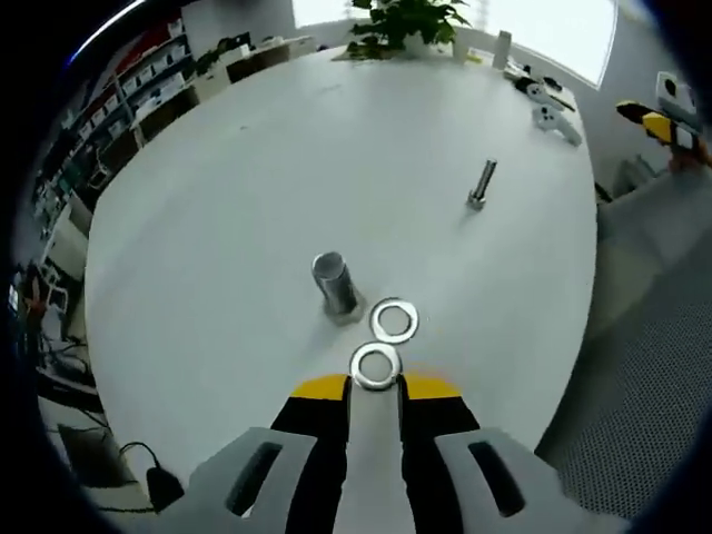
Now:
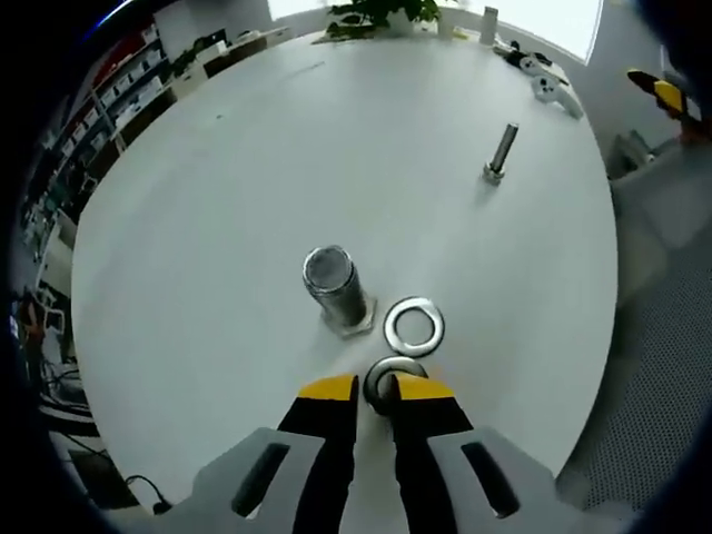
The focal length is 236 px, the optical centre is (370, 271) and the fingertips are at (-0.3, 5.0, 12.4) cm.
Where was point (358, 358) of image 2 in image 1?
[348, 342]
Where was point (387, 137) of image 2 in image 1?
[391, 161]
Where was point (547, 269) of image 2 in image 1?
[519, 285]
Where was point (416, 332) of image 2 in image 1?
[396, 324]
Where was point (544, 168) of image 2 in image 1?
[530, 195]
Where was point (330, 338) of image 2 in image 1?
[328, 325]
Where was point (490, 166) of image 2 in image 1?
[473, 194]
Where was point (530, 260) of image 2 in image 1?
[503, 276]
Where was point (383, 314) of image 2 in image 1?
[370, 308]
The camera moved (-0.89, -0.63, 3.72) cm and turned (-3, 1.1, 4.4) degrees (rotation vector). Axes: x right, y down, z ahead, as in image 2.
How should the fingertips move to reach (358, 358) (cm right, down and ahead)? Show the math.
Match in image 1: (348, 342)
Lens distortion: too large to triangulate
Depth by eye ≈ 12.8 cm
Right of the camera ≈ -0.7 cm
Down from the camera ≈ 5.0 cm
Offset = (right, down, depth) - fingertips = (-0.7, 5.0, 12.8) - (-0.3, 5.0, 12.4) = (-0.4, 0.0, 0.4) cm
Is that point where the fingertips would close? yes
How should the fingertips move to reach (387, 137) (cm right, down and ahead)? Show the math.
Match in image 1: (391, 161)
Lens distortion: too large to triangulate
Depth by eye ≈ 20.7 cm
Right of the camera ≈ 1.7 cm
Down from the camera ≈ -13.2 cm
Offset = (right, down, depth) - fingertips = (1.7, -13.2, 20.7) - (-0.3, 5.0, 12.4) = (2.0, -18.2, 8.3) cm
Is that point where the fingertips would close? no
